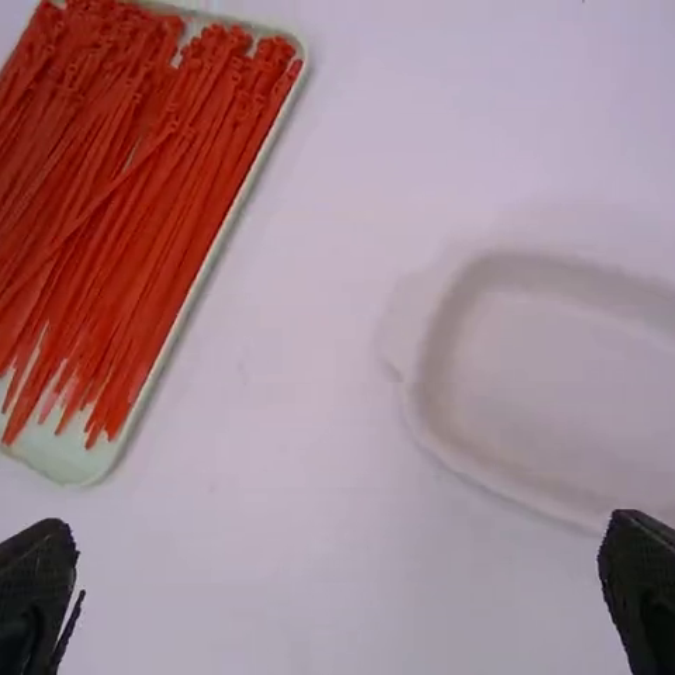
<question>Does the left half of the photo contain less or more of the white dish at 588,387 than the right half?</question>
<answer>less</answer>
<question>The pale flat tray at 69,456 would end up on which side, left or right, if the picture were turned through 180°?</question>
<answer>right</answer>
